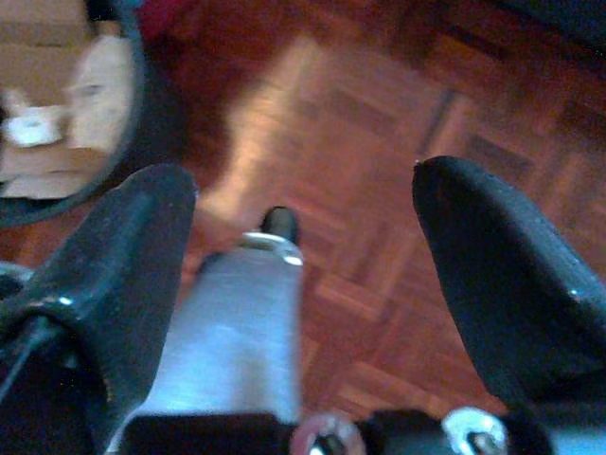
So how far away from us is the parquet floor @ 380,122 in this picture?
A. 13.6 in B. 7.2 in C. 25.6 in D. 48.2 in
C.
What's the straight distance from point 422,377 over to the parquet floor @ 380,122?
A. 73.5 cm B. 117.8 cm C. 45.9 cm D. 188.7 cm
C.
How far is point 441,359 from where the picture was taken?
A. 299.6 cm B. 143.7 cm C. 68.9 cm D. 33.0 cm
C.
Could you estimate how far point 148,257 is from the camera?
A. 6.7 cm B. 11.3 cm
A.
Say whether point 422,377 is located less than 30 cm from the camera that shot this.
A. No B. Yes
A.
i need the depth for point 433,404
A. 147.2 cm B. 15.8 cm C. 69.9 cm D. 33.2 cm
C.
